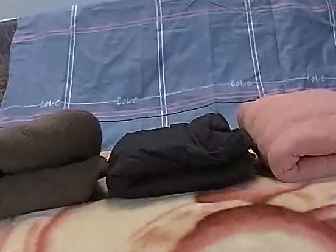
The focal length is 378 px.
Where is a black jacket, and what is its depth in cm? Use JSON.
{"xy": [182, 163], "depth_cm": 56.7}
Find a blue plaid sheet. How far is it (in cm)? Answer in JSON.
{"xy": [218, 58], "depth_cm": 120.4}
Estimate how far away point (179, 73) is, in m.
1.197
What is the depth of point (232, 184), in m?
0.577
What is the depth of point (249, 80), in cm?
118.3
